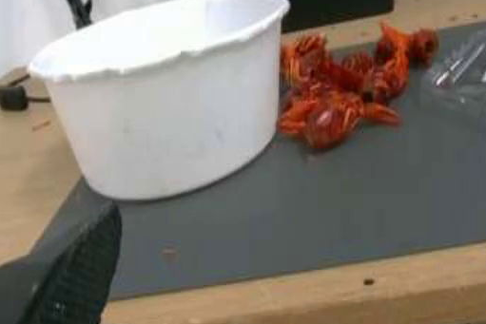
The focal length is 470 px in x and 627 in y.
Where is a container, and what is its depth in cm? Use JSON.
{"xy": [163, 90], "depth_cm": 32.5}
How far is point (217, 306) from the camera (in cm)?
26.0
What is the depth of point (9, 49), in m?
0.87
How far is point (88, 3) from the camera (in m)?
0.70
